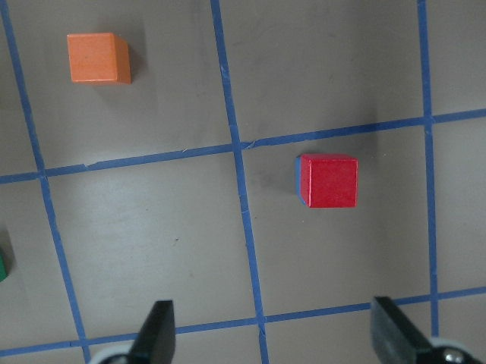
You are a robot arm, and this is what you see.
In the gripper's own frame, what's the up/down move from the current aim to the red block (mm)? Target offset 47 millimetres up.
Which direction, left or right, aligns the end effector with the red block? Right.
